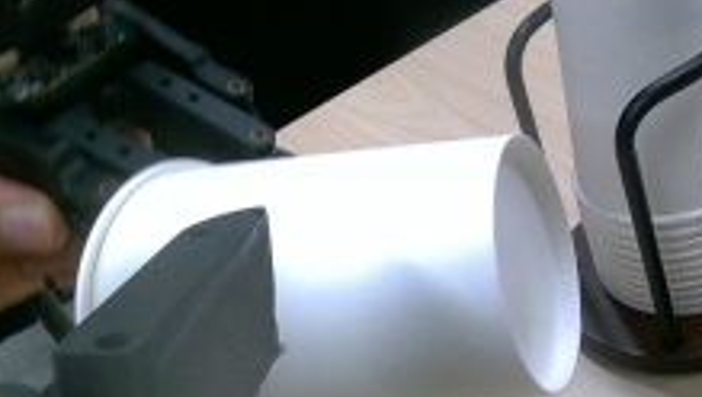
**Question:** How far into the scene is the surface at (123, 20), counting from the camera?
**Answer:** 22.6 centimetres

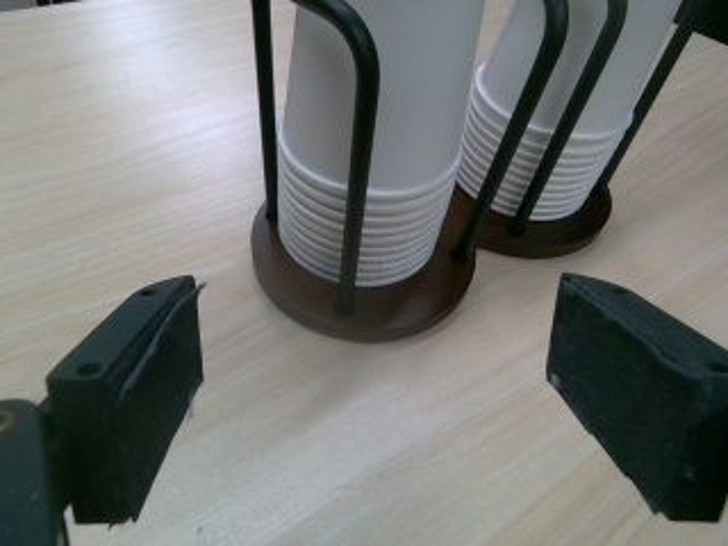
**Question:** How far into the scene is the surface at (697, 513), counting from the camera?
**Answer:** 7.3 centimetres

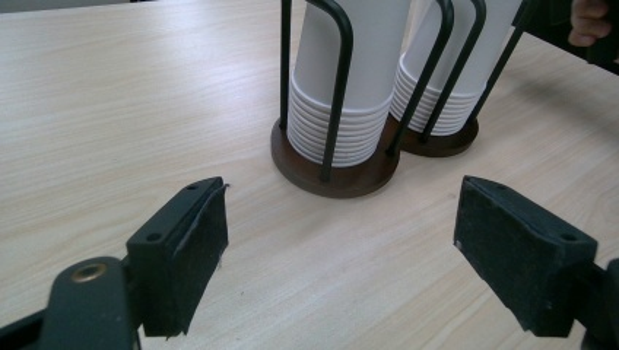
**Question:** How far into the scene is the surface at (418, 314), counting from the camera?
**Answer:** 18.6 centimetres

